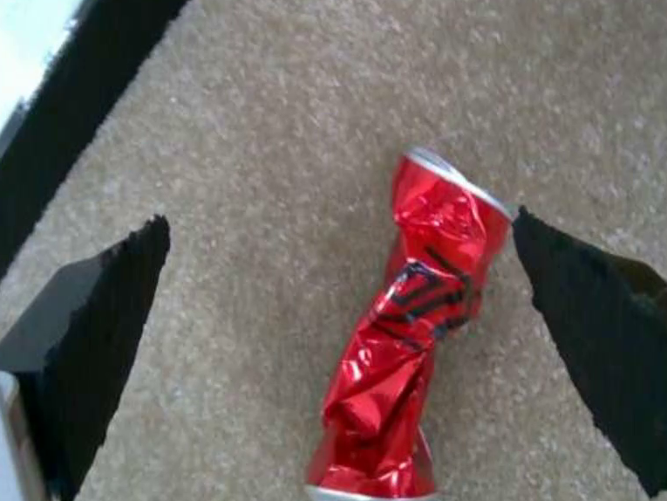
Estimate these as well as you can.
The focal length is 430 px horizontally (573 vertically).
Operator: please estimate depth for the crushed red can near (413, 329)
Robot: Looks like 6.9 in.
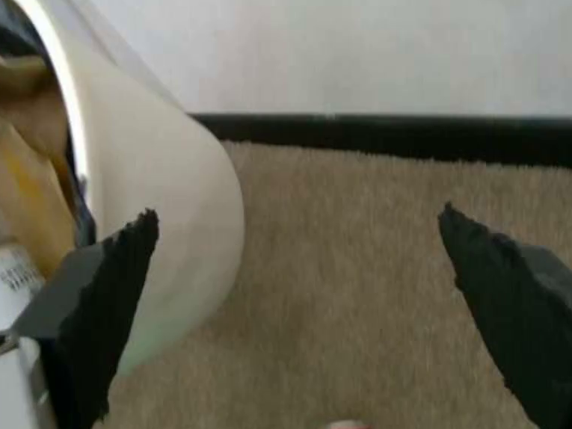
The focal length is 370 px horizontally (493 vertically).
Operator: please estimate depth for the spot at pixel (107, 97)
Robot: Looks like 8.4 in.
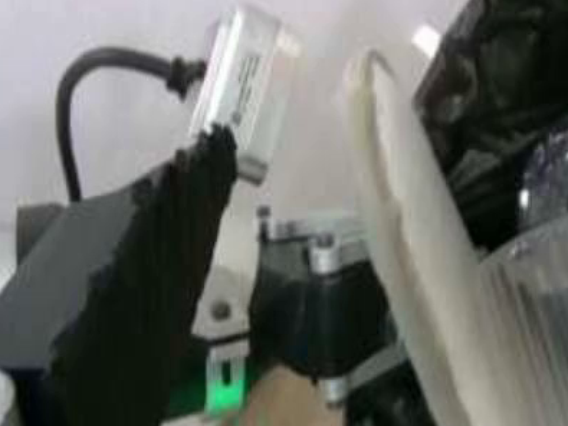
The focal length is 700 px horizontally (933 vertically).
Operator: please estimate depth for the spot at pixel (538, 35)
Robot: Looks like 8.4 in.
